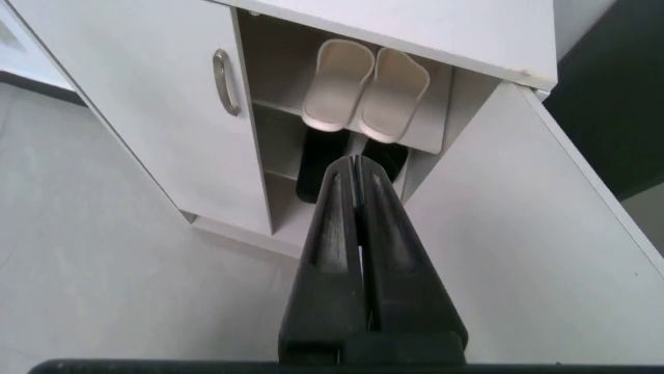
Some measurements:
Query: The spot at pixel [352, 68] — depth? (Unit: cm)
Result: about 53.0 cm
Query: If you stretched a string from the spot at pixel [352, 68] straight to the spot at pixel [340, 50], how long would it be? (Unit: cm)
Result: about 3.3 cm
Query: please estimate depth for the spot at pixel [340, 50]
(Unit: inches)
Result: about 20.2 in
